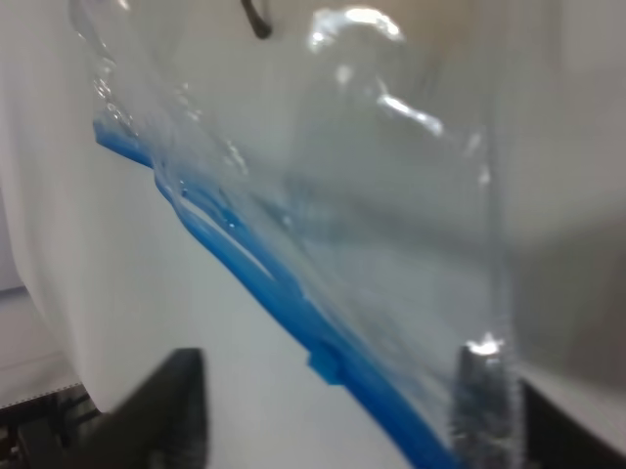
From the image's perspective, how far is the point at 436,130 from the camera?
5.73 inches

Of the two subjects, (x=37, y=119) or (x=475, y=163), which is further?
(x=37, y=119)

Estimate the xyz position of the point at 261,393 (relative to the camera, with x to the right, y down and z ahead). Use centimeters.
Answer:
(-2.2, 6.6, 25.0)

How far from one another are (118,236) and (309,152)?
226 millimetres

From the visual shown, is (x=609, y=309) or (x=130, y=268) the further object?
(x=130, y=268)

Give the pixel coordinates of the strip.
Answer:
[254, 269]

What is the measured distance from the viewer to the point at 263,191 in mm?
216

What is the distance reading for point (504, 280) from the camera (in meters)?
0.138

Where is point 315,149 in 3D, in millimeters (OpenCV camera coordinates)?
(0, -27, 186)

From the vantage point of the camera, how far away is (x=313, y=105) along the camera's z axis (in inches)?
7.18

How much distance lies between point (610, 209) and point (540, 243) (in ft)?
0.058

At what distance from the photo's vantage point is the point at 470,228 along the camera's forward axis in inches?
5.62

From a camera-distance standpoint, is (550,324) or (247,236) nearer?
(550,324)

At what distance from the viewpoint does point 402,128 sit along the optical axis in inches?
6.09

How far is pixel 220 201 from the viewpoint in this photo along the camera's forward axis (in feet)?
0.801

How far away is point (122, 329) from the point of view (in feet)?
1.345

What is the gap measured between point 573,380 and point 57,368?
1.481 meters

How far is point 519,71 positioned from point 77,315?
1.571 feet
